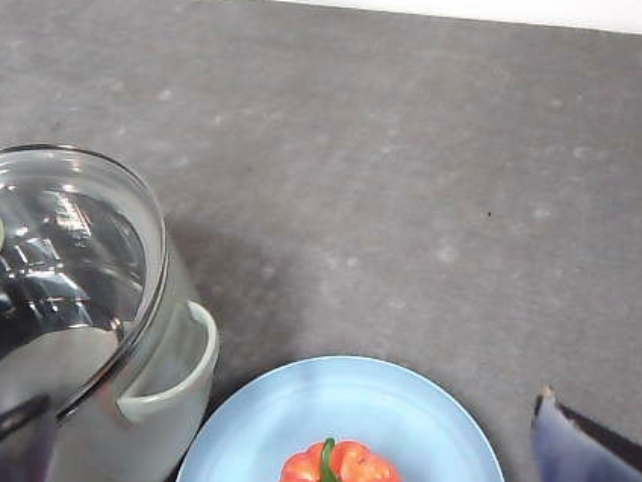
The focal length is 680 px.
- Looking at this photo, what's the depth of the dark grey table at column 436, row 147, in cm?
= 63.4
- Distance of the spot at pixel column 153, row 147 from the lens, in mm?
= 677
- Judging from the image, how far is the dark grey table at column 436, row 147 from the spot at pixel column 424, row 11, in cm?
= 23.7
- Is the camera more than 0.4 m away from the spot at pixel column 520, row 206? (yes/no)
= yes
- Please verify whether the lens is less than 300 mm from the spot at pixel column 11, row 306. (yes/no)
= no
